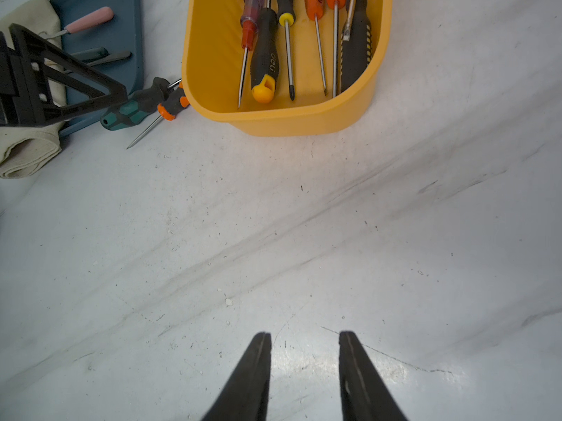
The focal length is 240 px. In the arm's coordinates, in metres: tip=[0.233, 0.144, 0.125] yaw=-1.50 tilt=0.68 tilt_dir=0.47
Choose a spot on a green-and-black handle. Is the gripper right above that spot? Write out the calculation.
Green-and-black handle: pixel (133, 109)
Spot straight below the gripper: (345, 295)
Offset right in the image: about -0.238 m
Offset up in the image: about 0.186 m
Image right, in the arm's axes = (cos(yaw), sin(yaw)) = (cos(-1.50), sin(-1.50)) = (0.071, -0.997)
Image up, in the arm's axes = (-sin(yaw), cos(yaw)) = (0.997, 0.071)
Move = offset right * image right + offset up * image up = -0.238 * (0.071, -0.997) + 0.186 * (0.997, 0.071) = (0.169, 0.250) m
Goal = tip + move = (0.233, 0.144) + (0.169, 0.250) = (0.402, 0.394) m
Length of the move = sqrt(0.169^2 + 0.250^2) = 0.302 m
Lined up (within 0.02 m)? 0.302 >= 0.02, so no
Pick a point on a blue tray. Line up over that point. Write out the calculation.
Blue tray: pixel (122, 32)
Spot straight below the gripper: (345, 295)
Offset right in the image: about -0.300 m
Offset up in the image: about 0.315 m
Image right, in the arm's axes = (cos(yaw), sin(yaw)) = (cos(-1.50), sin(-1.50)) = (0.071, -0.997)
Image up, in the arm's axes = (-sin(yaw), cos(yaw)) = (0.997, 0.071)
Move = offset right * image right + offset up * image up = -0.300 * (0.071, -0.997) + 0.315 * (0.997, 0.071) = (0.293, 0.321) m
Goal = tip + move = (0.233, 0.144) + (0.293, 0.321) = (0.526, 0.465) m
Length of the move = sqrt(0.293^2 + 0.321^2) = 0.435 m
Lined up to begin with (within 0.02 m)? 0.435 >= 0.02, so no
